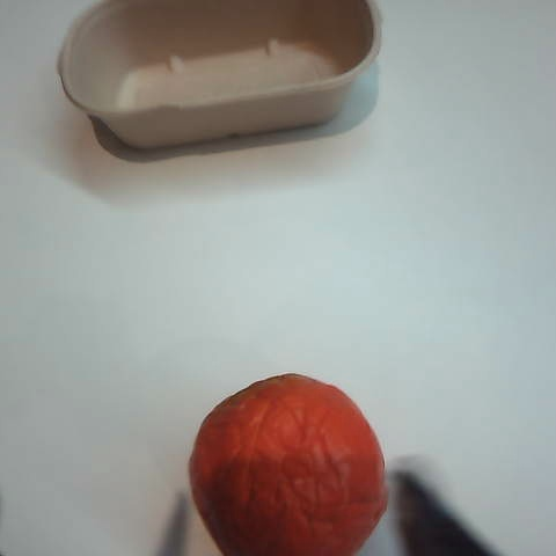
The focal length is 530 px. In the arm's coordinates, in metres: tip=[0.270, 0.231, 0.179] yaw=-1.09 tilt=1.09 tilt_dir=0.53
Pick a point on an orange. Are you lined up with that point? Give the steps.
Orange: at (289, 463)
Going straight down, the gripper lands at: (247, 532)
Gap right in the picture ≈ 0.015 m
Gap up in the picture ≈ 0.019 m
Picture right, in the arm's axes = (cos(yaw), sin(yaw)) = (cos(-1.09), sin(-1.09)) = (0.462, -0.887)
Picture up, in the arm's axes = (-sin(yaw), cos(yaw)) = (0.887, 0.462)
Move = gap right × picture right + gap up × picture up = 0.015 × (0.462, -0.887) + 0.019 × (0.887, 0.462) = (0.024, -0.005) m
Goal = tip + move = (0.270, 0.231) + (0.024, -0.005) = (0.294, 0.226) m
Distance to move = √(0.024² + (-0.005)²) = 0.025 m
Lined up (within 0.02 m)? 0.025 ≥ 0.02, so no
